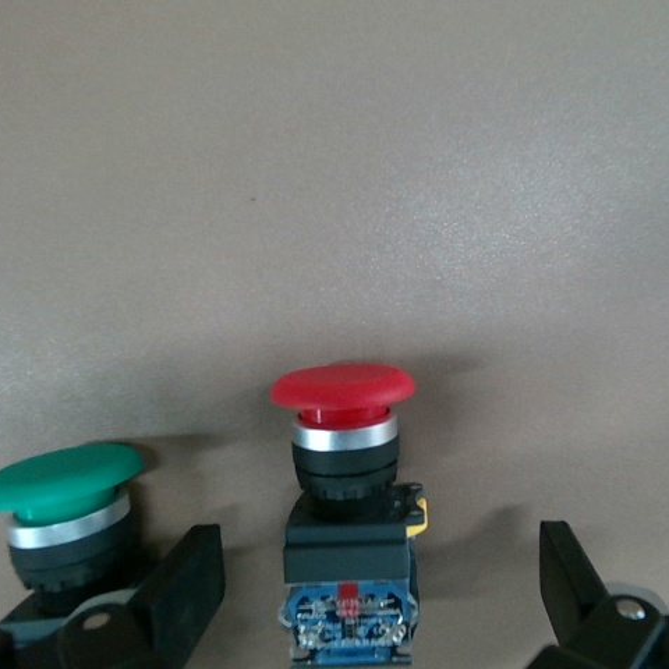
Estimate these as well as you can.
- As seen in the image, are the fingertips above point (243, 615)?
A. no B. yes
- B
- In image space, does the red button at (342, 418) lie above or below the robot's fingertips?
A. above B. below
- A
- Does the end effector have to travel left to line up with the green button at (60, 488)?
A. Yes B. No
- A
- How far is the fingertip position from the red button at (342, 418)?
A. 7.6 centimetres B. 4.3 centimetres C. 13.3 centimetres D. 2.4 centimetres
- B
